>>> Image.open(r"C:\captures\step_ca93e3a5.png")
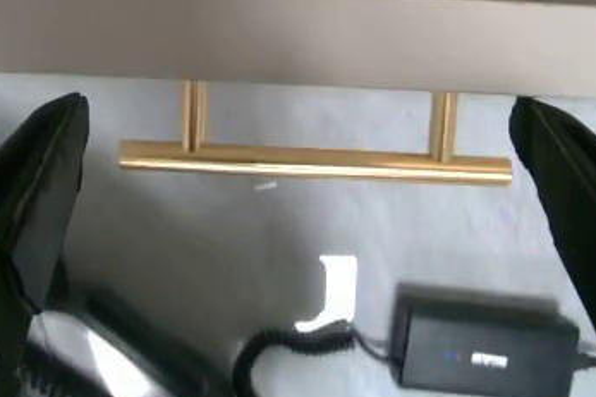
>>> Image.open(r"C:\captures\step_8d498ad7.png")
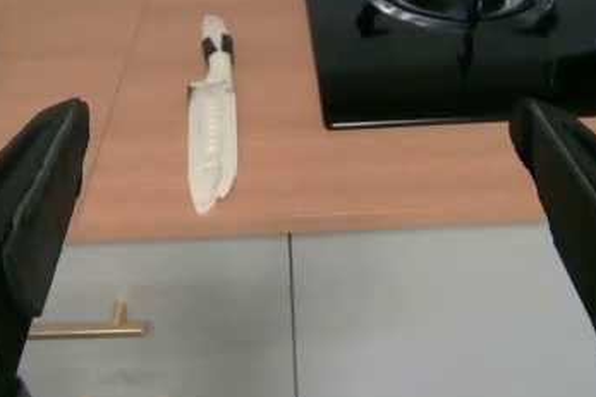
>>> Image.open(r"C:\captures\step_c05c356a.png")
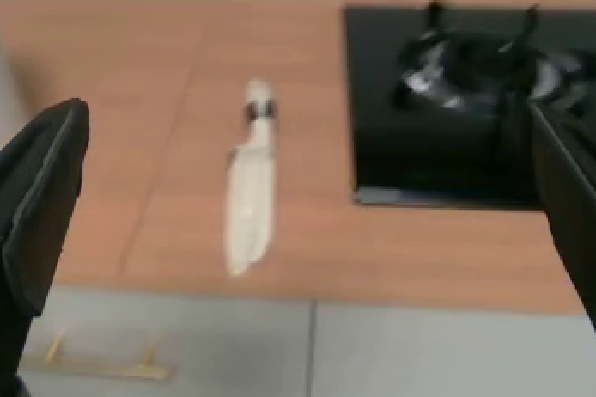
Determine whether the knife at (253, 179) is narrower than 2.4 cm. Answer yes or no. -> no
